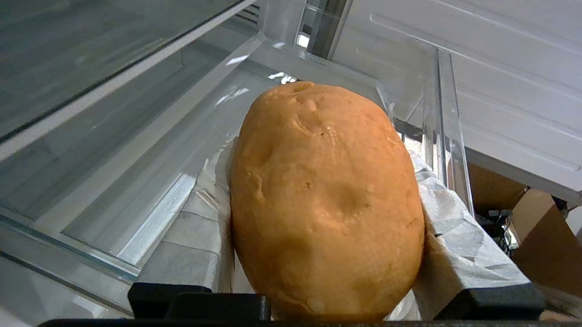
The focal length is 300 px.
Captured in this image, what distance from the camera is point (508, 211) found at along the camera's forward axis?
1.09 meters

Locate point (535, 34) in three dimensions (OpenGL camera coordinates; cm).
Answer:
(29.7, 16.2, -35.6)

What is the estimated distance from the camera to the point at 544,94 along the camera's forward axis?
1.291 feet

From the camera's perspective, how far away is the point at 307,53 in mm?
466

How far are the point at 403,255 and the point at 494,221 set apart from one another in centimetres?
128.9

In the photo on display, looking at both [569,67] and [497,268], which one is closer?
[497,268]

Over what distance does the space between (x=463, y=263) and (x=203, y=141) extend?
327 millimetres

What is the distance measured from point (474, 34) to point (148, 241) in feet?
1.49

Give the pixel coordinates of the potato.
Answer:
(327, 204)

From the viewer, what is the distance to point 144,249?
0.27 meters

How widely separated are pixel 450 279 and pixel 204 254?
65mm

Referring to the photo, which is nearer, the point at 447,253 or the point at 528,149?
the point at 447,253

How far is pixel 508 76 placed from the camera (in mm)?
395

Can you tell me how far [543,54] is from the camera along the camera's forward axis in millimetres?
366

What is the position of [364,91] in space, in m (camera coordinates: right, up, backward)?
(0.112, 0.116, -0.450)

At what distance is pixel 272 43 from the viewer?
46.8 cm

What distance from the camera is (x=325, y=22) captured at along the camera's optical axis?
43.1 centimetres
